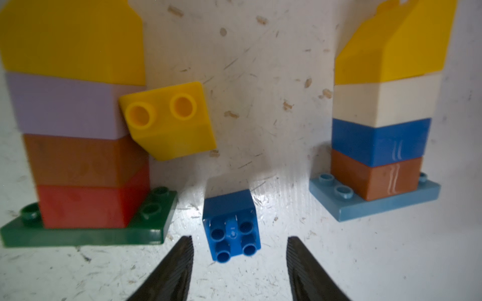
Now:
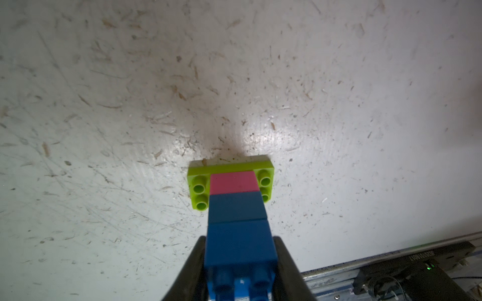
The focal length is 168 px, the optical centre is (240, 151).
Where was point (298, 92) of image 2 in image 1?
[265, 283]
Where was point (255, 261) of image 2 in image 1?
moved
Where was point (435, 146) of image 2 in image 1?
[400, 288]
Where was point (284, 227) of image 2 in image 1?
out of view
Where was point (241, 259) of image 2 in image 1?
moved
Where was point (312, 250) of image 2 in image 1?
out of view
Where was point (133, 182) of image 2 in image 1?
out of view
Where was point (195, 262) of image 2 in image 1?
on the gripper
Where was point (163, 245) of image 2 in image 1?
out of view
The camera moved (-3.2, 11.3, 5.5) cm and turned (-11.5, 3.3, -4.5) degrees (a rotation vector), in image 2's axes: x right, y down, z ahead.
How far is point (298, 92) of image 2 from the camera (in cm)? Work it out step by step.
In image 1: (265, 283)
Lens distortion: small, but non-square pixels can throw off triangulation
Estimated depth ≈ 10.9 cm
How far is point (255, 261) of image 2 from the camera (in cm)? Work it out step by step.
In image 1: it moved, so can't triangulate
Estimated depth ≈ 6.9 cm
